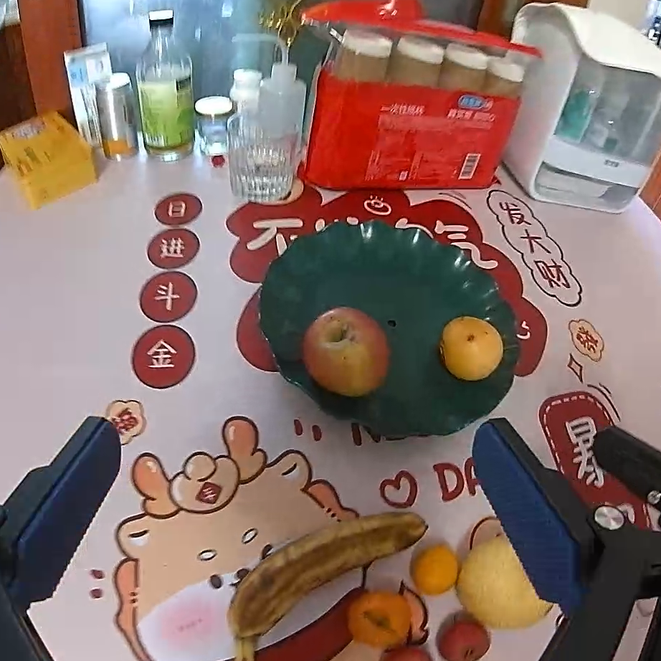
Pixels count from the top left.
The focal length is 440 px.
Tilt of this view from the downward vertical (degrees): 39
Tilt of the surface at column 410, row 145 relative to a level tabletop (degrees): 88
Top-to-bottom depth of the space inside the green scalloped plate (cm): 2
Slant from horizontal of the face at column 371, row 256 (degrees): 21
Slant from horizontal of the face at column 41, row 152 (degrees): 2
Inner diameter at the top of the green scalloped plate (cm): 22
